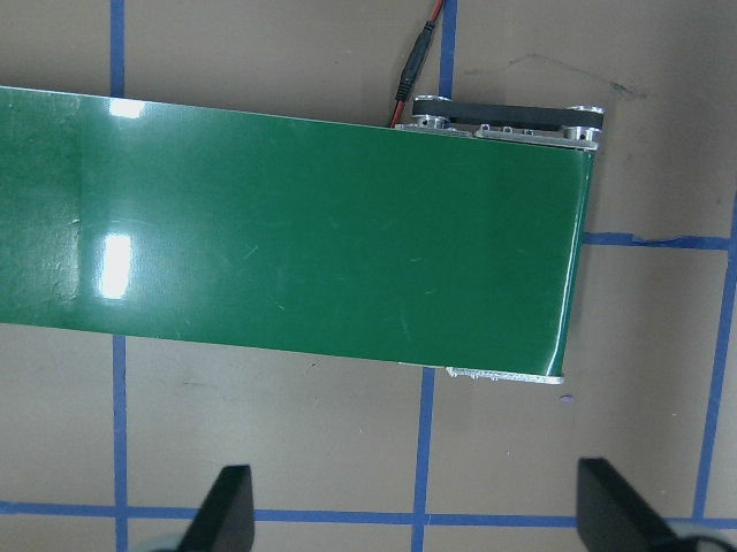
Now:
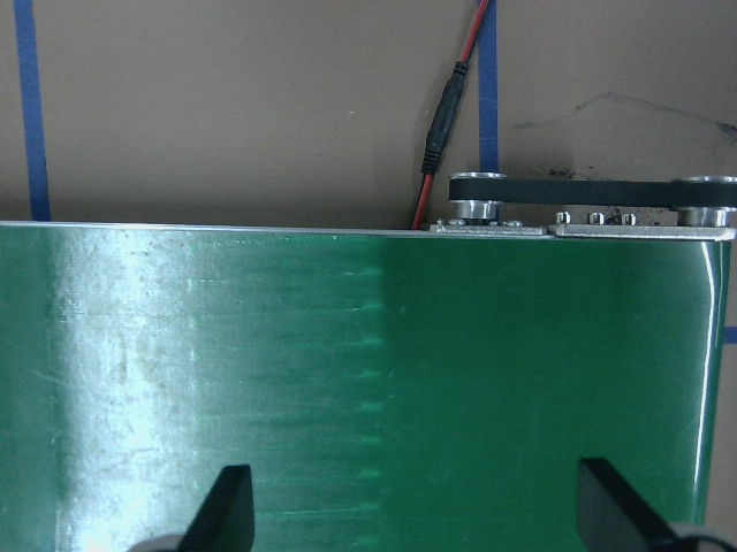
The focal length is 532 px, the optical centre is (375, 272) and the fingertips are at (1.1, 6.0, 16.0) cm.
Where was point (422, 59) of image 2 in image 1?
[402, 17]
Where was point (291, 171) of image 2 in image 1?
[302, 90]
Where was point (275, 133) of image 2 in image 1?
[293, 61]
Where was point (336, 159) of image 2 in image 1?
[335, 84]
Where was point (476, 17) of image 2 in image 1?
out of view
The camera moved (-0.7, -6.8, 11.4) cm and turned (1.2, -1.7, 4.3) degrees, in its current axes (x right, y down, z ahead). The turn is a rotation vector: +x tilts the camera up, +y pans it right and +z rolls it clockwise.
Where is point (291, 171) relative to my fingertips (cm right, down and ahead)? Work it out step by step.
Match in image 1: (302, 90)
Lens distortion: small
Corrected for the turn = (302, 90) rotated by (-1.2, 1.7, -4.3) degrees = (306, 108)
Disparity in y = 108 - 171 = -63 px
Pixels from centre = 108 - 272 = -164 px
Depth = (focal length * move down - pixels from centre * move ahead) / disparity = (532 * (-6.8) - (-164) * 11.4) / (-63) = (-3617.6 - (-1869.6)) / (-63) = -1748 / (-63) = 27.7 cm
Right of the camera = (x - centre x) * depth / focal length = (291 - 375) * 27.7 / 532 = -4.4 cm
Down from the camera = (y - centre y) * depth / focal length = (171 - 272) * 27.7 / 532 = -5.3 cm
Offset = (right, down, depth) - fingertips = (-4.4, -5.3, 27.7) - (1.1, 6.0, 16.0) = (-5.5, -11.3, 11.7) cm
Would closing now pinch that exact spot? no
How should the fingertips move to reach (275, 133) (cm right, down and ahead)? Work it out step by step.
Match in image 1: (293, 61)
Lens distortion: small
Corrected for the turn = (293, 61) rotated by (-1.2, 1.7, -4.3) degrees = (295, 81)
Disparity in y = 81 - 133 = -52 px
Pixels from centre = 81 - 272 = -191 px
Depth = (focal length * move down - pixels from centre * move ahead) / disparity = (532 * (-6.8) - (-191) * 11.4) / (-52) = (-3617.6 - (-2177.4)) / (-52) = -1440.2 / (-52) = 27.7 cm
Right of the camera = (x - centre x) * depth / focal length = (275 - 375) * 27.7 / 532 = -5.2 cm
Down from the camera = (y - centre y) * depth / focal length = (133 - 272) * 27.7 / 532 = -7.2 cm
Offset = (right, down, depth) - fingertips = (-5.2, -7.2, 27.7) - (1.1, 6.0, 16.0) = (-6.3, -13.2, 11.7) cm
Would closing now pinch that exact spot? no
